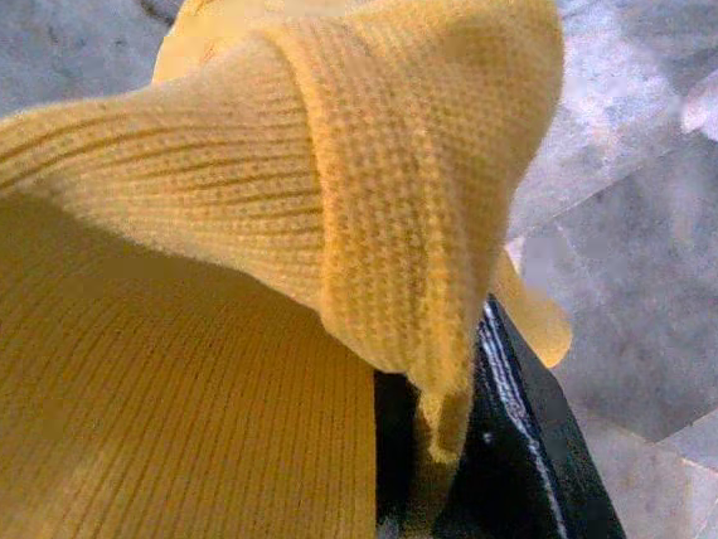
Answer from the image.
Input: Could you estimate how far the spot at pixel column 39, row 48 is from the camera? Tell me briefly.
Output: Estimated at 0.623 m.
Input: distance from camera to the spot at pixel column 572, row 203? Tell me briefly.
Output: The spot at pixel column 572, row 203 sits about 0.672 m away.
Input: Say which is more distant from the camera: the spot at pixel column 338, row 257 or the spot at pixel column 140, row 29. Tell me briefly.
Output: Farther: the spot at pixel column 140, row 29
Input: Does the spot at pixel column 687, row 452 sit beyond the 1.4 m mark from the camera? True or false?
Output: false
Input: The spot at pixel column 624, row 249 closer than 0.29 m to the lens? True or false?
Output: false
